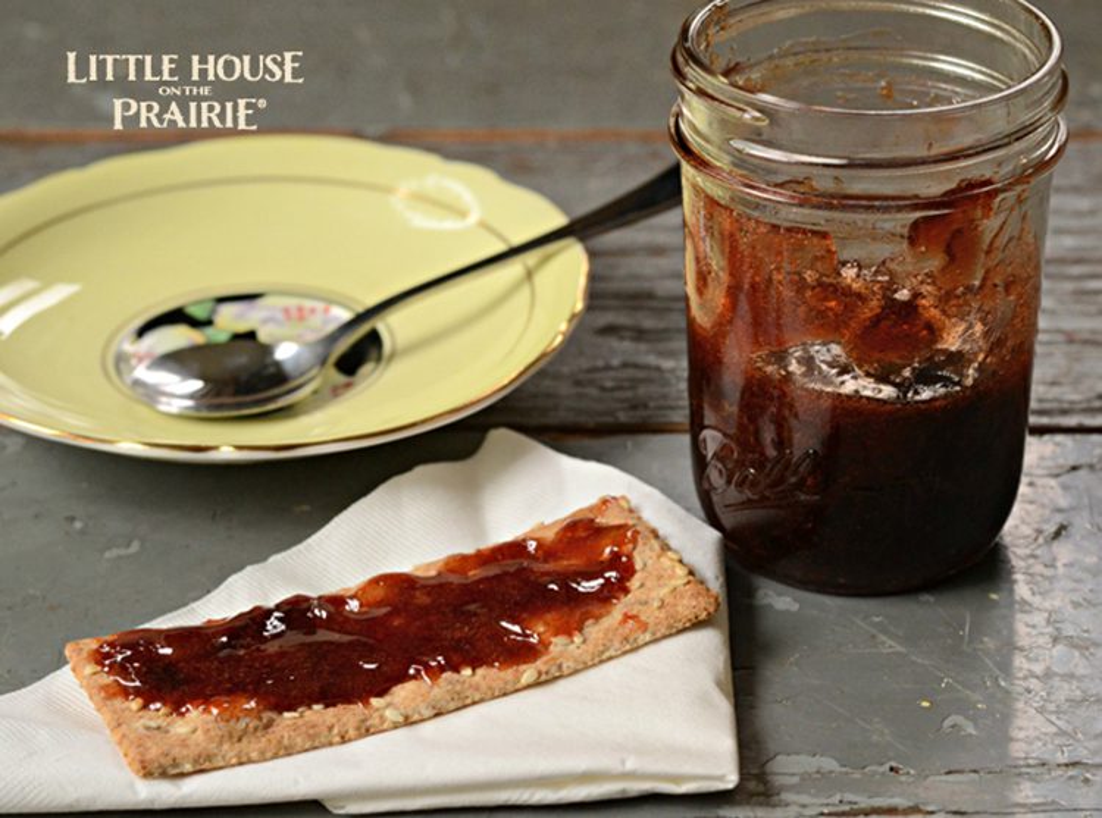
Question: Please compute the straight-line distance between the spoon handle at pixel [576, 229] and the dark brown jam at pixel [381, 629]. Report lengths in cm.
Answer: about 15.5 cm

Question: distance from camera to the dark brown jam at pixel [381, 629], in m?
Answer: about 0.543 m

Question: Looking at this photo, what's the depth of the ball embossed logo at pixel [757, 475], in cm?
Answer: about 56.7 cm

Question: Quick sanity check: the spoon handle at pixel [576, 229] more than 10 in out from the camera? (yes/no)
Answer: yes

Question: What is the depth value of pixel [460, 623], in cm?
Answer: about 54.4 cm

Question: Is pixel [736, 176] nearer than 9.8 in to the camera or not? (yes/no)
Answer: no

